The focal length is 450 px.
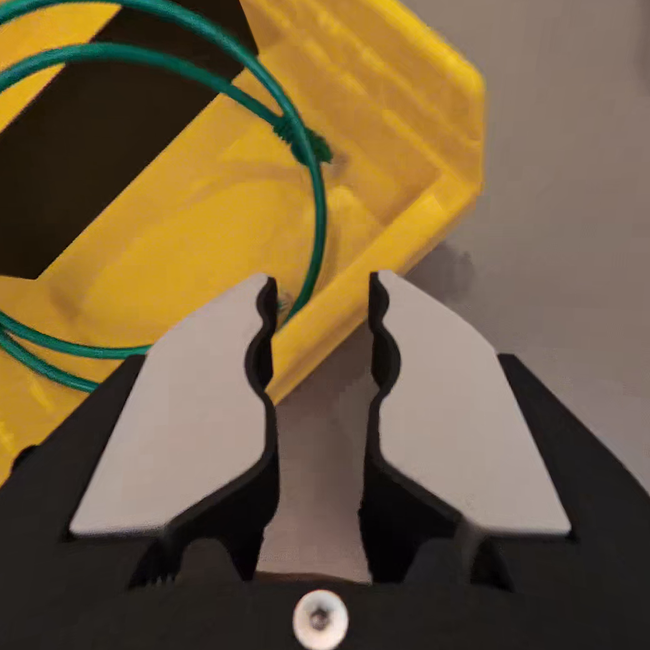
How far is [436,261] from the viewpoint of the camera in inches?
8.81

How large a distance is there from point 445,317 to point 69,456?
0.080 metres

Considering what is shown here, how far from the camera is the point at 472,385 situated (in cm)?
8.6

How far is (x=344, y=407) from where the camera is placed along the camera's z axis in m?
0.229

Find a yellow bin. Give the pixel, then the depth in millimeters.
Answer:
[429, 135], 162 millimeters

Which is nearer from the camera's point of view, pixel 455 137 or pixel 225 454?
pixel 225 454

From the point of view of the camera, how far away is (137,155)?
0.242 meters

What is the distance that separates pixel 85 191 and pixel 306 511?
0.203m

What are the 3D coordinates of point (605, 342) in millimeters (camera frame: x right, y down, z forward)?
(130, 8, 207)

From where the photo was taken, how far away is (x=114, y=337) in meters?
0.252

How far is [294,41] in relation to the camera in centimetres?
19.3

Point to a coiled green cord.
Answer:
(118, 54)

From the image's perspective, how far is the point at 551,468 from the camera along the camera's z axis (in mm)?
70

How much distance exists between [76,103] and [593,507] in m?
0.234

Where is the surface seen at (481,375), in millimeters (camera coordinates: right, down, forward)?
(31, 10, 88)

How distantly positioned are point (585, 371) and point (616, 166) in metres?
0.099

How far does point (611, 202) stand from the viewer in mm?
209

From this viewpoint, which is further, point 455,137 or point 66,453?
point 455,137
